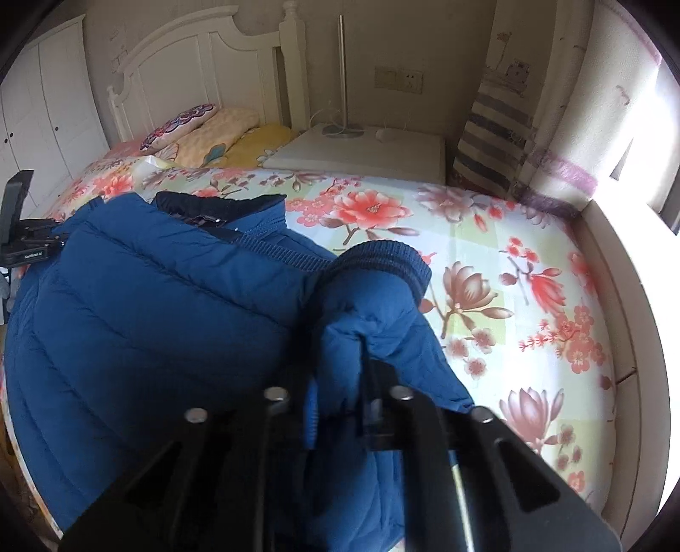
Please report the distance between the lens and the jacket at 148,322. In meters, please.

about 0.155 m

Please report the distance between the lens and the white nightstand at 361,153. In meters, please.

about 0.705 m

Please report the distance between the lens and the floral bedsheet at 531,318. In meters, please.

about 0.184 m

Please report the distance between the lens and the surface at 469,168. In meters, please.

about 0.587 m

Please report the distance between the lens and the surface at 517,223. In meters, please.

about 0.258 m

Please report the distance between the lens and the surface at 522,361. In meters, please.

about 0.161 m

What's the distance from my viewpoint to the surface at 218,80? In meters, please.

about 0.813 m

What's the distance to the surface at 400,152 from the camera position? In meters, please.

about 0.704 m

